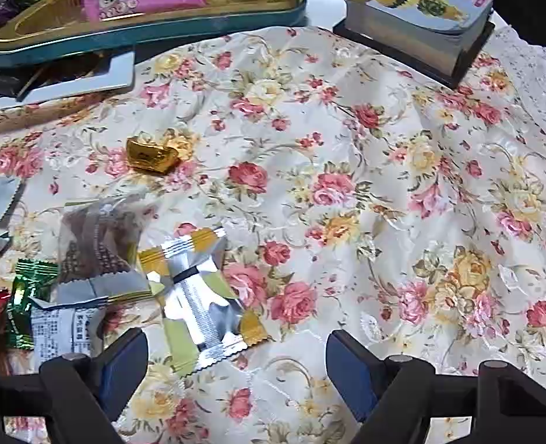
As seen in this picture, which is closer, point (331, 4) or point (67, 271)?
point (67, 271)

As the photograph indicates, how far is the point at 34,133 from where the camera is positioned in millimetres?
312

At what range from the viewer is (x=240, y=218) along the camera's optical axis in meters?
0.264

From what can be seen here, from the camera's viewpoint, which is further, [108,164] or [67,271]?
[108,164]

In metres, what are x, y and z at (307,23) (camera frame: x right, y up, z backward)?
(0.035, 0.190, -0.387)

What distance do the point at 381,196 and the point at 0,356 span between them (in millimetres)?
255

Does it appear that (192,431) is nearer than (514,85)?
Yes

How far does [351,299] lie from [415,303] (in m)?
0.041

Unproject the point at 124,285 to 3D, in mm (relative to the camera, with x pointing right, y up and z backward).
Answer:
(-82, -35, -230)

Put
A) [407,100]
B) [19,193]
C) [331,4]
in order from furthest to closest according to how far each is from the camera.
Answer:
[331,4] > [407,100] > [19,193]

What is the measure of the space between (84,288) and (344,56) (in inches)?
10.85

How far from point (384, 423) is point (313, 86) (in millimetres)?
289

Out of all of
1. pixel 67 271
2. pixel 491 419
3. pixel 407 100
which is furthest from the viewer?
pixel 407 100

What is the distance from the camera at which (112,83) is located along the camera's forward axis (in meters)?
0.318

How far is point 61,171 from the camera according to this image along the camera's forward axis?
28.4 cm

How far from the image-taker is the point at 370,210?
267mm

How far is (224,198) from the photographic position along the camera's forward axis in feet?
0.888

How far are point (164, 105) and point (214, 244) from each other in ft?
0.442

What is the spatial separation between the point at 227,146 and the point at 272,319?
4.90 inches

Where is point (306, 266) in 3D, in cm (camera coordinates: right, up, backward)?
(1.9, -2.6, -25.3)

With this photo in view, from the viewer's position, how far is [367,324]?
22.6 cm

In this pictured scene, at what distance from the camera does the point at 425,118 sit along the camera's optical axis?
1.013 feet

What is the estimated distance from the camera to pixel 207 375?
21.6cm
